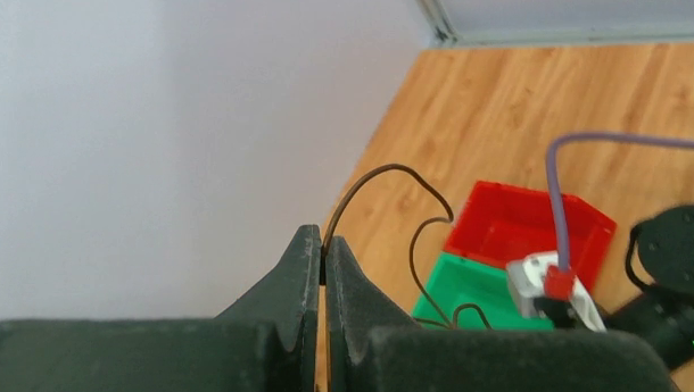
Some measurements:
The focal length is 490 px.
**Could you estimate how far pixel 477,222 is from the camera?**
Approximately 723 mm

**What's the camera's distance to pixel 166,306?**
Approximately 732 mm

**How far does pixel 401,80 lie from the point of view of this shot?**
Approximately 1037 mm

